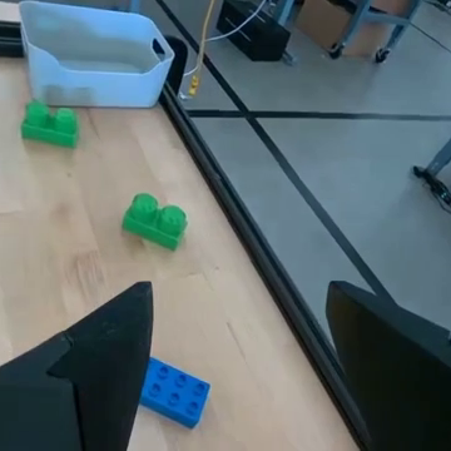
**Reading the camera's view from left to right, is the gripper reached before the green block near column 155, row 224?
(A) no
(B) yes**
A

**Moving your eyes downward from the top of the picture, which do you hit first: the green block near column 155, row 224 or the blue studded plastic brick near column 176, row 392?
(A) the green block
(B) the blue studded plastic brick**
A

